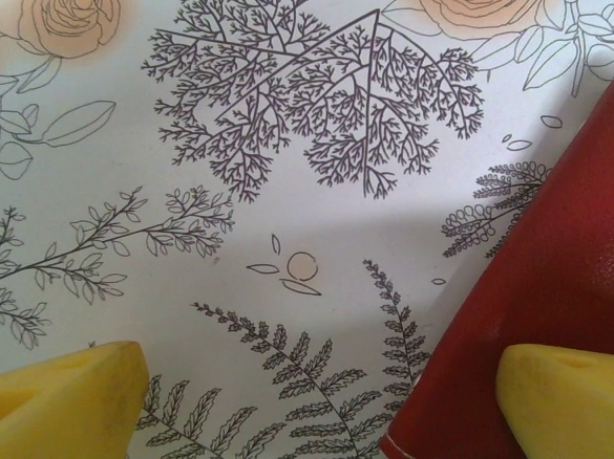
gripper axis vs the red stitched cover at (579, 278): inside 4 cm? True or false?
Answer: False
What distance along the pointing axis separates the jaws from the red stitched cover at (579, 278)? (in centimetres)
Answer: 0.6
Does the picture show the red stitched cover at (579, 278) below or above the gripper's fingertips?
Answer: Above
